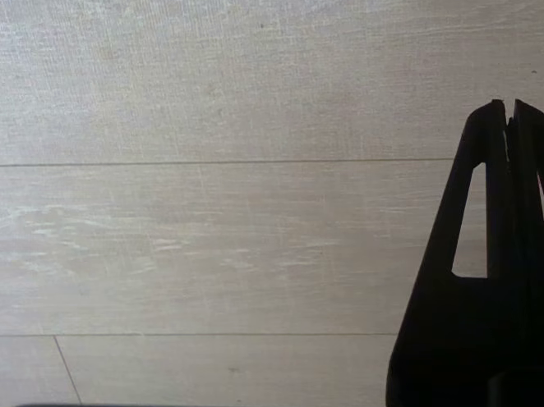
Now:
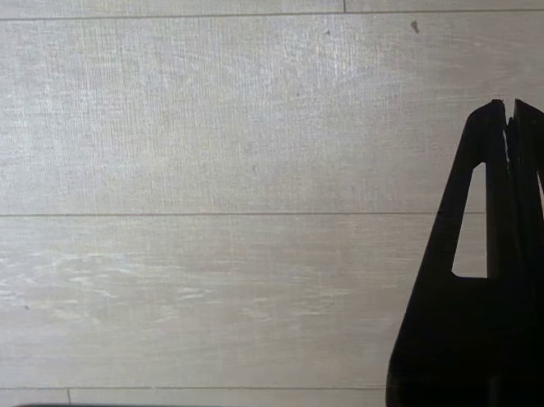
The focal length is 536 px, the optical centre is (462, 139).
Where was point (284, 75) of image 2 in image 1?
[243, 3]
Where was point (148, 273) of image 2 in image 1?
[117, 225]
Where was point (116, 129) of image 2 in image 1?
[51, 69]
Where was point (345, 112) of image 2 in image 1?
[320, 47]
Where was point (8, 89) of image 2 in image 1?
out of view
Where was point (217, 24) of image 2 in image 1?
out of view
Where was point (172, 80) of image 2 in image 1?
[107, 9]
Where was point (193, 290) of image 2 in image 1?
[169, 242]
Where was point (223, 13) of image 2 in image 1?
out of view
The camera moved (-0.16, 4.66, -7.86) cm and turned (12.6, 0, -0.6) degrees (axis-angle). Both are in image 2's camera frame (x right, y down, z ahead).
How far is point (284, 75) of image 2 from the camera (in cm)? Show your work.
Same point in image 1: (243, 3)
Lens distortion: small
Corrected for the turn = (243, 3) rotated by (-12.6, 0, 0.6) degrees = (251, 121)
Parallax in y = 121 - 75 = 46 px
Pixels from centre = 121 - 139 = -18 px
Depth = (focal length * move down - pixels from centre * move ahead) / parallax = (536 * 4.66 - (-18) * (-7.86)) / 46 = (2497.76 - 141.48) / 46 = 2356.28 / 46 = 51.2 cm
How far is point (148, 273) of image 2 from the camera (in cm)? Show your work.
Same point in image 1: (117, 225)
Lens distortion: small
Corrected for the turn = (117, 225) rotated by (-12.6, 0, 0.6) degrees = (94, 348)
Parallax in y = 348 - 273 = 75 px
Pixels from centre = 348 - 139 = 209 px
Depth = (focal length * move down - pixels from centre * move ahead) / parallax = (536 * 4.66 - 209 * (-7.86)) / 75 = (2497.76 - (-1642.74)) / 75 = 4140.5 / 75 = 55.2 cm
